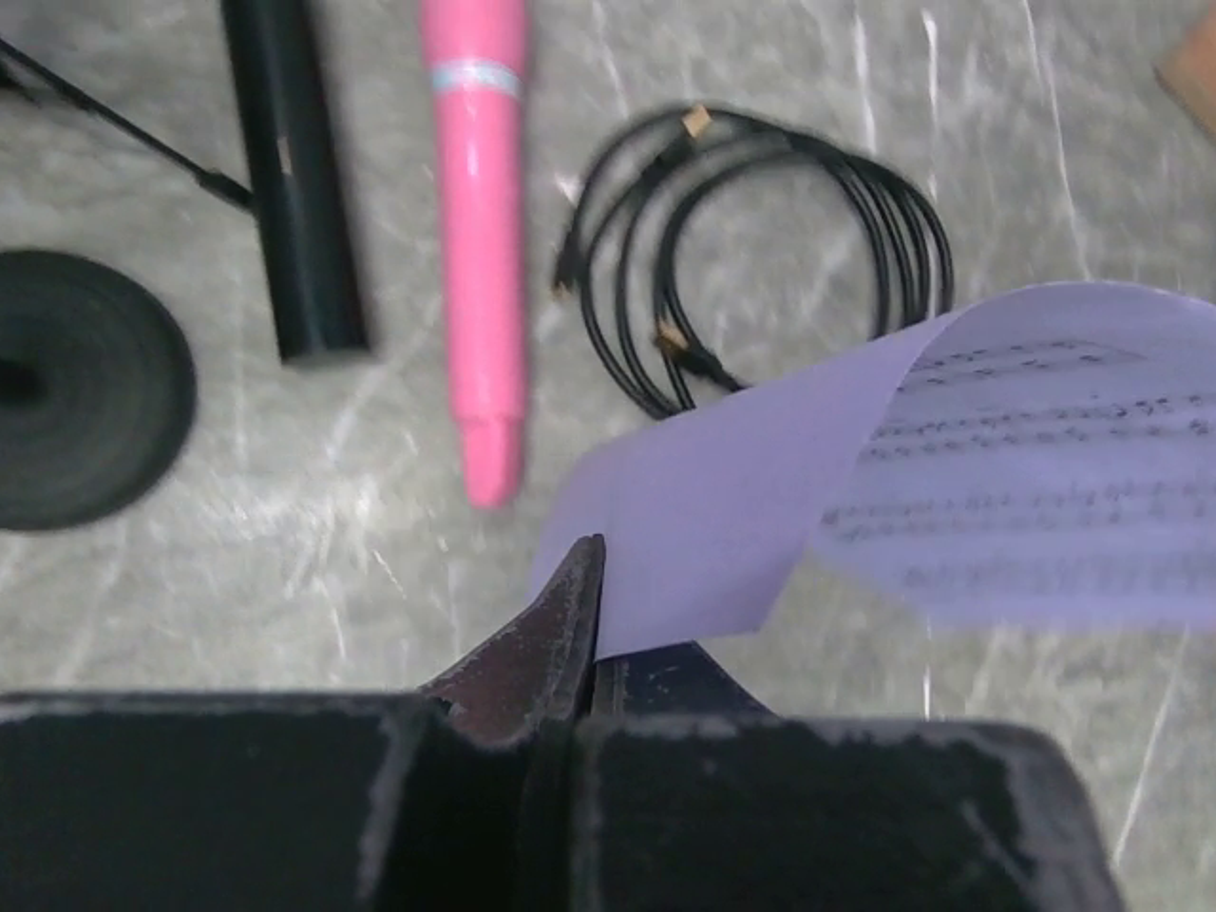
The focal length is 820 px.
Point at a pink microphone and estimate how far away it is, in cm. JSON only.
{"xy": [487, 99], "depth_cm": 32.3}
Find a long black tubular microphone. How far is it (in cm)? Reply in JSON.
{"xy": [285, 114], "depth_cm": 31.0}
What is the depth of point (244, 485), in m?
0.33
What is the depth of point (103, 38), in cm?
32.9
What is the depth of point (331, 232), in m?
0.32
